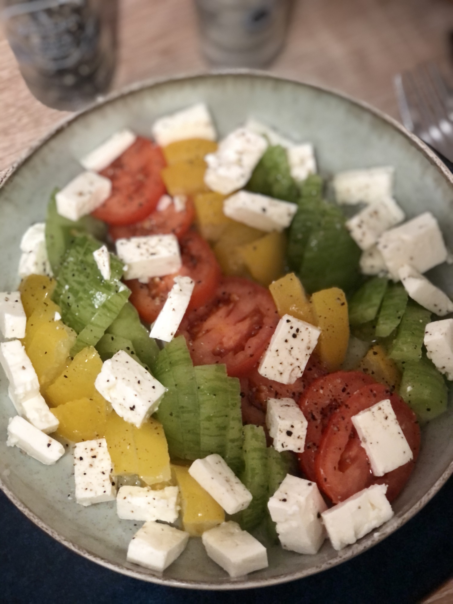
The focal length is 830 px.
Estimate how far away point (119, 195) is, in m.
0.474
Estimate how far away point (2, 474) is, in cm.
38.2
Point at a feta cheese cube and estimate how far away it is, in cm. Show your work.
Location: (129, 388)
Endpoints: (106, 360), (151, 414)
Size in pixels = √((151 - 106)² + (414 - 360)²) = 70 px
Actual size ≈ 3.4 cm
Distance from the camera = focal length × actual size / size in pixels = 830 × 3.4 / 70 = 40.3 cm
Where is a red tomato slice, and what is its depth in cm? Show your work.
Location: (350, 452)
Endpoints: (329, 497), (397, 394)
Size in pixels = √((397 - 329)² + (497 - 394)²) = 123 px
Actual size ≈ 5.9 cm
Distance from the camera = focal length × actual size / size in pixels = 830 × 5.9 / 123 = 39.8 cm
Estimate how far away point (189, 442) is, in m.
0.402
